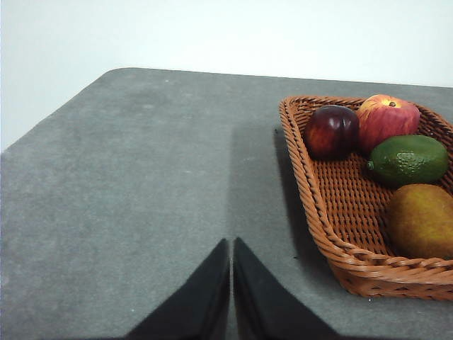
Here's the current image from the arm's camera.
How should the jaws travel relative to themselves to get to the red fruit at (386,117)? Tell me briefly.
Head 17 centimetres right, 0 centimetres up and 25 centimetres forward.

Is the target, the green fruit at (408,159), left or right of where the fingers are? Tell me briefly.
Right, judging by the image.

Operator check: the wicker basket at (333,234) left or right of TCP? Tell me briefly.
My answer: right.

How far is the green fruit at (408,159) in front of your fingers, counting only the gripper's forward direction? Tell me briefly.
20 centimetres from the fingertips.

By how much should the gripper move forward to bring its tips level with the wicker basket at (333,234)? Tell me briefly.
8 centimetres more.

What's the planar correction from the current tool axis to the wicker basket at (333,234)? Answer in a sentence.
It's 7 centimetres right and 4 centimetres down in the gripper's frame.

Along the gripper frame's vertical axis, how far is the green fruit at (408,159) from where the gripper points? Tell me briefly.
Move the gripper 3 centimetres down.

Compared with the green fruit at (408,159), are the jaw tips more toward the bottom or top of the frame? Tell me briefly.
The jaw tips are closer to the bottom edge than the green fruit at (408,159).

